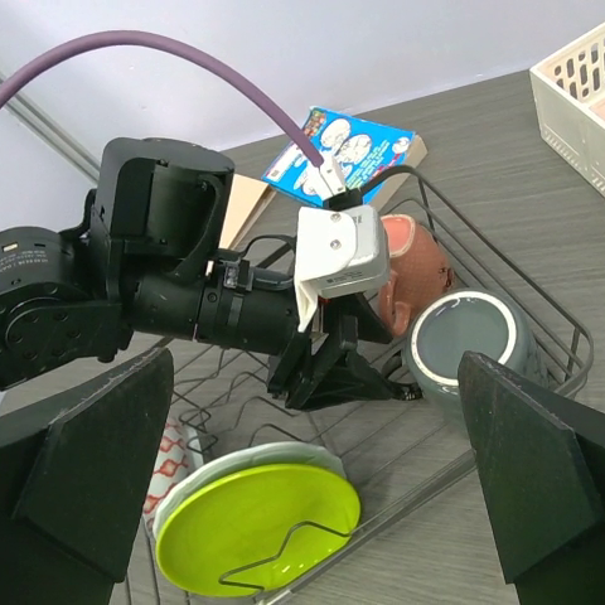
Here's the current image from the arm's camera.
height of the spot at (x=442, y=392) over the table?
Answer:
11 cm
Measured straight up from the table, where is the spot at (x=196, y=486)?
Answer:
14 cm
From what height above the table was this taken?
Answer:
41 cm
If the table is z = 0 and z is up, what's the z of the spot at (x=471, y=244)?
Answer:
0 cm
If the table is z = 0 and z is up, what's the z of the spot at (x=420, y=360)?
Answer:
11 cm
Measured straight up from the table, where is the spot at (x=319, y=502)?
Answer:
7 cm
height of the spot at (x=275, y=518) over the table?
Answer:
8 cm
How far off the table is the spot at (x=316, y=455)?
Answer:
10 cm
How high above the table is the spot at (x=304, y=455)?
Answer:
11 cm
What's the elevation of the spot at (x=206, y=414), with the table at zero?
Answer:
0 cm
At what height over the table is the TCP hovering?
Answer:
29 cm
